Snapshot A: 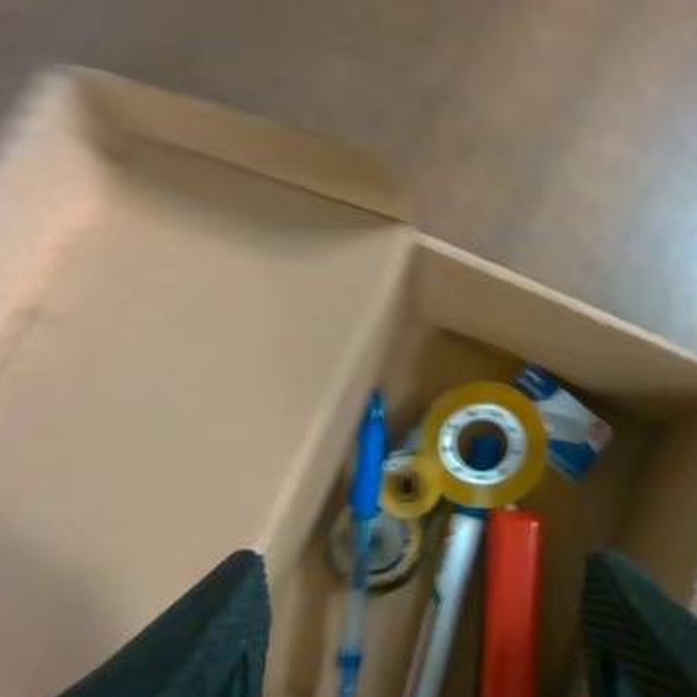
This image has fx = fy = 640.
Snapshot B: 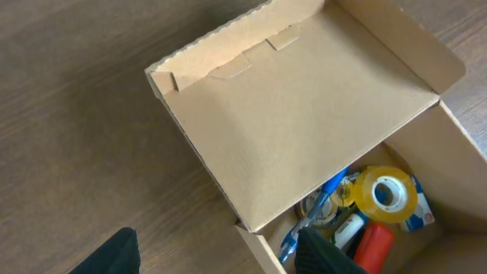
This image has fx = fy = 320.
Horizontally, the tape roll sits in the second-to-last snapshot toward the right.
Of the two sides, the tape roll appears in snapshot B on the right.
